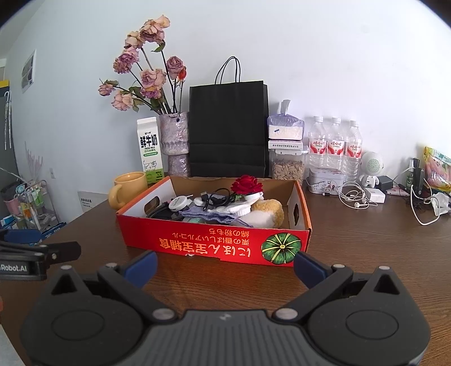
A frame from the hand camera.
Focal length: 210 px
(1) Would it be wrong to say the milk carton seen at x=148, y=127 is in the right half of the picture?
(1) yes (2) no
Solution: (1)
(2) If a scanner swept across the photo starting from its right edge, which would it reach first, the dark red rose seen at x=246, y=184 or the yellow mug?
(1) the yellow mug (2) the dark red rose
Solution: (2)
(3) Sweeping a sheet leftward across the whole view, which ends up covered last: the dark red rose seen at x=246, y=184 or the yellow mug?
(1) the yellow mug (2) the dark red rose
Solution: (1)
